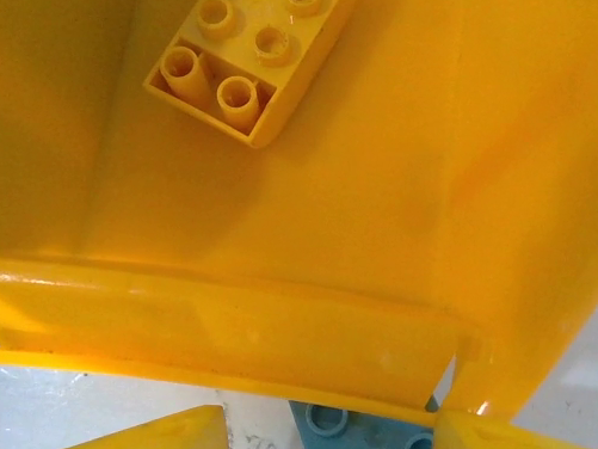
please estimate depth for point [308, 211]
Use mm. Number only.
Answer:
133
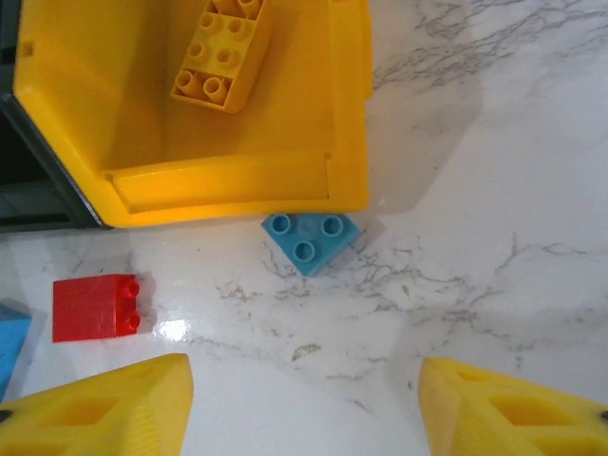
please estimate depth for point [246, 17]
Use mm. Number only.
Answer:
187
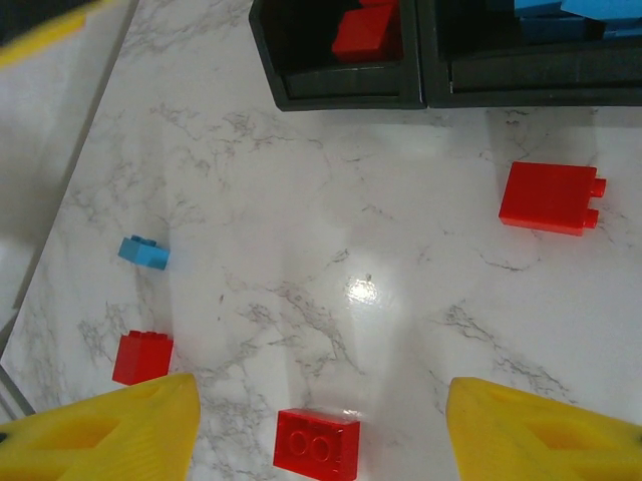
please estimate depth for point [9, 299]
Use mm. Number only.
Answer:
572
